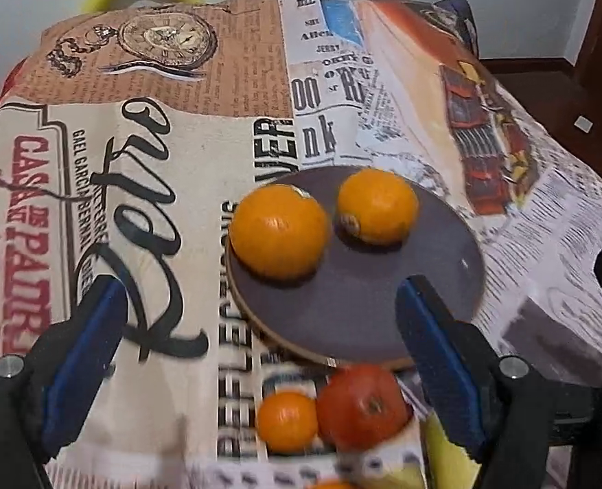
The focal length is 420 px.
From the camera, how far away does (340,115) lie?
1.398ft

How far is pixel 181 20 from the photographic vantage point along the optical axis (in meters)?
0.501

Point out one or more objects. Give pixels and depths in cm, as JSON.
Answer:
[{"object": "red tomato", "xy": [362, 407], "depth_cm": 20.7}, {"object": "retro newspaper-print cloth", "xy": [139, 153], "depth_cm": 35.2}, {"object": "dark round plate", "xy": [359, 311], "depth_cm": 29.4}]

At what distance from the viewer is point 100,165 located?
347 mm

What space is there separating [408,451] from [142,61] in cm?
45.6

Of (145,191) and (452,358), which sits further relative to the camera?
(145,191)

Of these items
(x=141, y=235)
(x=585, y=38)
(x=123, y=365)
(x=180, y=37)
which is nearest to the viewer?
(x=123, y=365)

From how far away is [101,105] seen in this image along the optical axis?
1.273 ft

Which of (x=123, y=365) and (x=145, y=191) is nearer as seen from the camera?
(x=123, y=365)

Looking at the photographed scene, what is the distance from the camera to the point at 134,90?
0.398 meters

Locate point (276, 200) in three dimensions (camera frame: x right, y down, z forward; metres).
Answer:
(-0.016, -0.029, 0.279)

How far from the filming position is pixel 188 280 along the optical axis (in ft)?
0.967

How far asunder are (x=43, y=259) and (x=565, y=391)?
0.327m

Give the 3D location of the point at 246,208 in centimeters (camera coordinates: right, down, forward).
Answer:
(-3.6, -2.4, 27.7)

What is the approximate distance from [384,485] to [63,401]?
18.2 cm

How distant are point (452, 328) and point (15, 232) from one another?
12.33 inches

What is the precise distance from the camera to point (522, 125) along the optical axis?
0.467 meters

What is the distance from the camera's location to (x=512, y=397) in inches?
2.90
